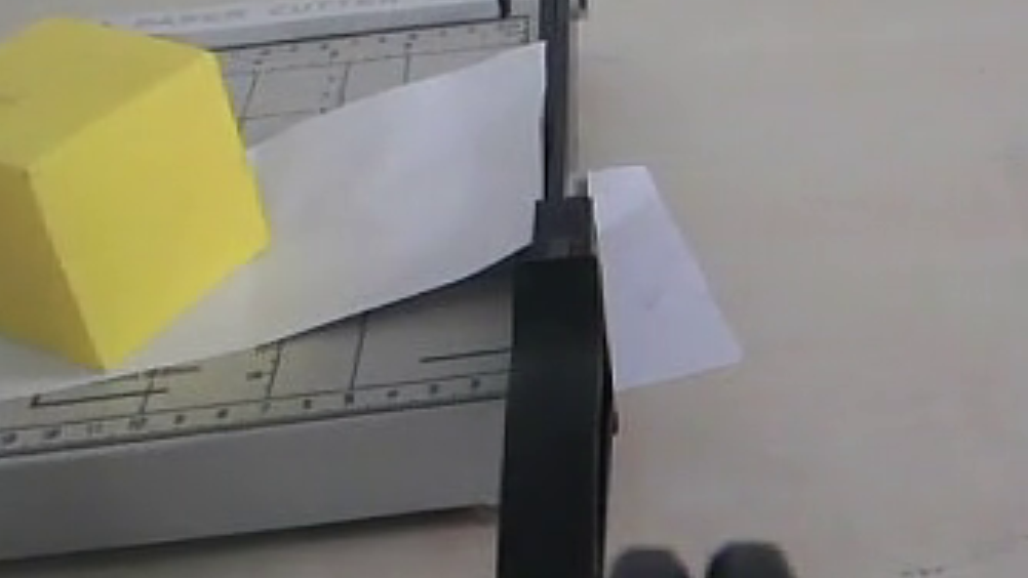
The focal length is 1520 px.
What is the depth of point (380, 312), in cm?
39.4
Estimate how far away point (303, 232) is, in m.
0.426
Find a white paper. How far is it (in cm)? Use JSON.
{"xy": [395, 192], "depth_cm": 43.5}
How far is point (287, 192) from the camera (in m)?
0.443
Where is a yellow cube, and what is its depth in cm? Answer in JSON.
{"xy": [69, 173], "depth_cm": 35.9}
